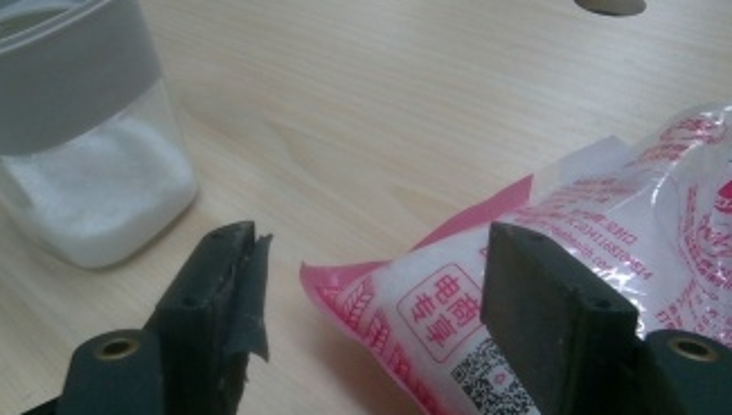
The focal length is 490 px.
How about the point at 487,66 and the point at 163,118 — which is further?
the point at 487,66

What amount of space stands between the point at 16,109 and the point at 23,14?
6.0cm

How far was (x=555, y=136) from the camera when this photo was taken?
273mm

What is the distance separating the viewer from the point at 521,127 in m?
0.28

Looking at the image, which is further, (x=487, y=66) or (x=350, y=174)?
(x=487, y=66)

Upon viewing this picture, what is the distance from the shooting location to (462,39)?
346 mm

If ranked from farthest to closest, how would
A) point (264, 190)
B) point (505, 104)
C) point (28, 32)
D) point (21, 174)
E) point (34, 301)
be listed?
point (505, 104) > point (264, 190) > point (34, 301) > point (21, 174) > point (28, 32)

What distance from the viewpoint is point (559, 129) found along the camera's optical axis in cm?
27.7

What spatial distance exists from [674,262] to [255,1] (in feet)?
1.16

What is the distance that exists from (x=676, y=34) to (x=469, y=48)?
140mm

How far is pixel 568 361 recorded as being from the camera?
0.07 metres

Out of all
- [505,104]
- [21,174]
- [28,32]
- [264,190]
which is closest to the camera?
[28,32]

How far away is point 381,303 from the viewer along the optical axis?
16.2 centimetres

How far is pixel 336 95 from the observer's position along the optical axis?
299 millimetres

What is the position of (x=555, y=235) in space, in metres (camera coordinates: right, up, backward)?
(0.056, -0.009, -0.151)

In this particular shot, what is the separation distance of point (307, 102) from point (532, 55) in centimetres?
15.2

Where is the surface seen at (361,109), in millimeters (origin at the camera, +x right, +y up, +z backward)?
(-3, 57, -291)

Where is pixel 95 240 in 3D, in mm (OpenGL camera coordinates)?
(-113, -14, -195)

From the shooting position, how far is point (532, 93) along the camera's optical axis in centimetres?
30.1

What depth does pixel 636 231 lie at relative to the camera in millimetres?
145

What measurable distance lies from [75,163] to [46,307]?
68 millimetres

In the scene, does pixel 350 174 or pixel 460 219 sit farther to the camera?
pixel 350 174
